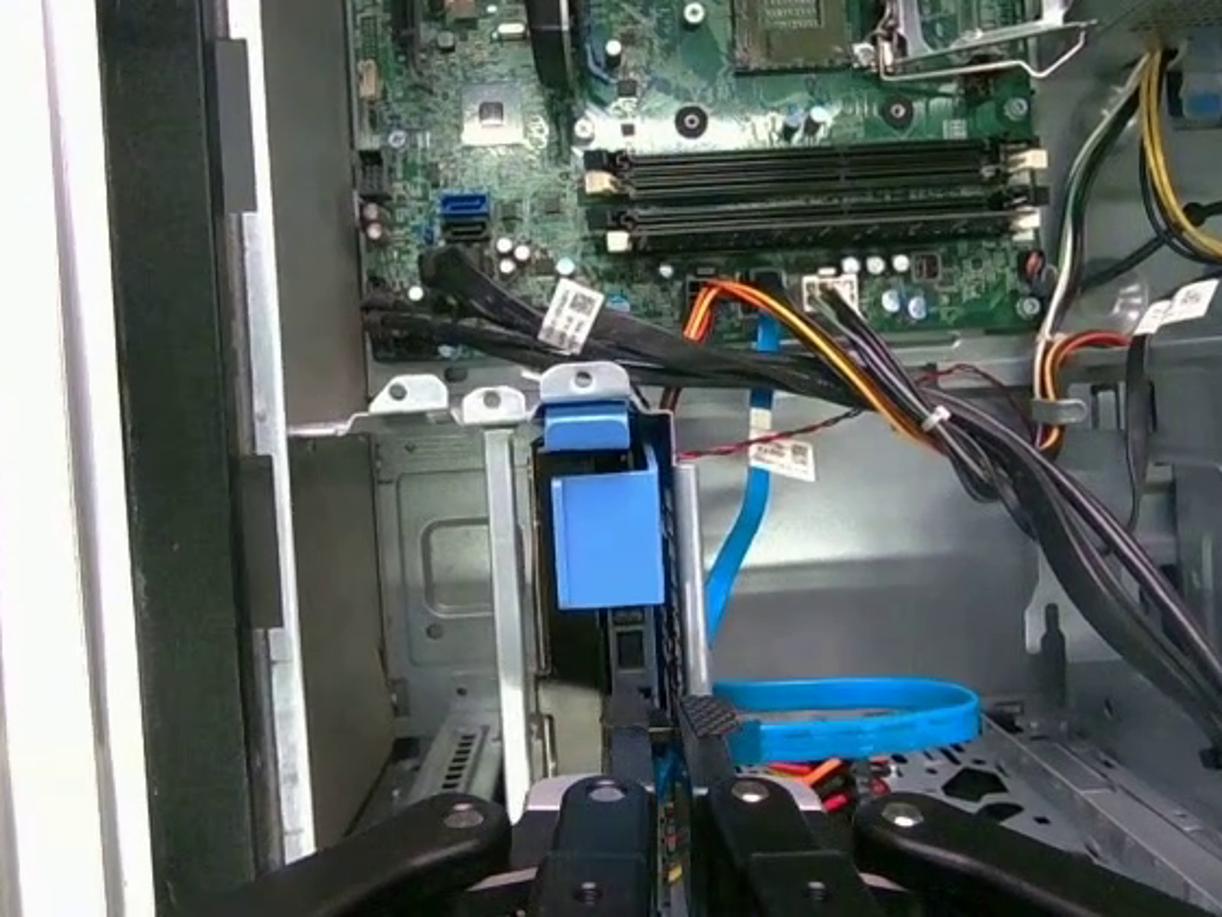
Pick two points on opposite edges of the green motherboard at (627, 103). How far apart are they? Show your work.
True size ≈ 24.2 cm
Opposite edges: (356, 103), (1029, 103)
Apparent size = 1029 - 356 = 673 px
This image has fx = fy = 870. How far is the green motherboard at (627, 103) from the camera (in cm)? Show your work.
Distance from the camera = focal length * true size / apparent size = 870 * 24.2 / 673 = 31.3 cm
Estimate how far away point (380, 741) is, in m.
0.29
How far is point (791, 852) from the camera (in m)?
0.10
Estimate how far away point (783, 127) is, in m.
0.31
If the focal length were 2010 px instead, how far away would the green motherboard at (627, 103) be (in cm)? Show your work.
Distance from the camera = focal length * true size / apparent size = 2010 * 24.2 / 673 = 72.3 cm
